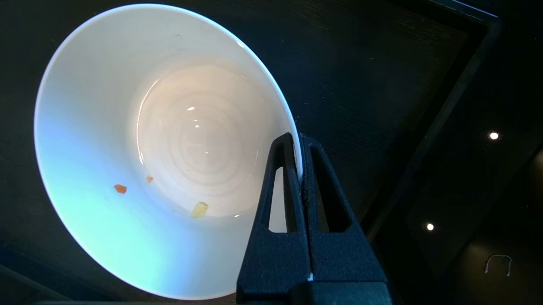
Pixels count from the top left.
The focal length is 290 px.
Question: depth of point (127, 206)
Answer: 0.157 metres.

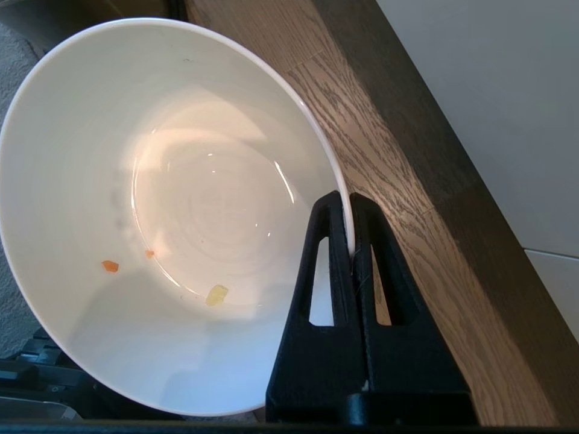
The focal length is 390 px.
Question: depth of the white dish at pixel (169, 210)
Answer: 0.180 metres.

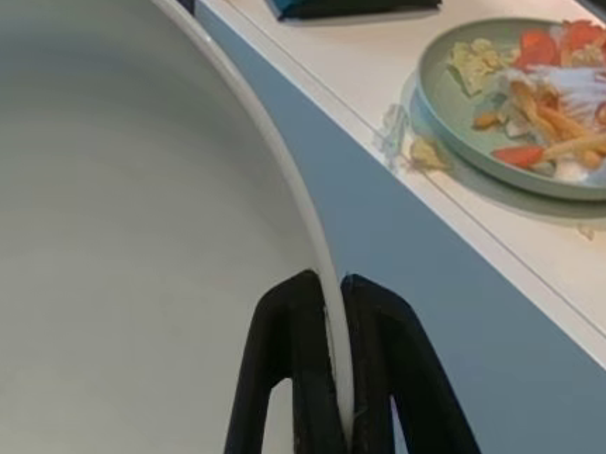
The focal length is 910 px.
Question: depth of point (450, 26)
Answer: 0.761 metres.

